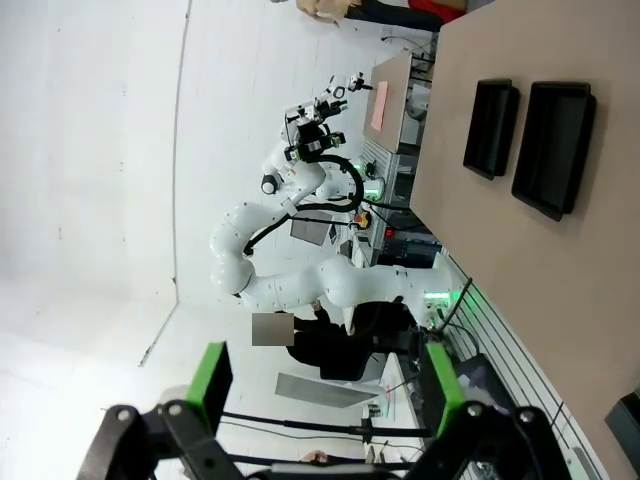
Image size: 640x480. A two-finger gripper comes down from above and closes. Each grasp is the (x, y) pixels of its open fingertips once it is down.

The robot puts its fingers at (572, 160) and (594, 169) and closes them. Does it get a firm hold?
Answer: Yes

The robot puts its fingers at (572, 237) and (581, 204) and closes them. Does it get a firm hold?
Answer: No

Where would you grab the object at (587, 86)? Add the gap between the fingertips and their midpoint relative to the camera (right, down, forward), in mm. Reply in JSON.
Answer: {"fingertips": [[565, 109], [569, 71]], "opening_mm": 59, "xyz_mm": [358, -231, 391]}

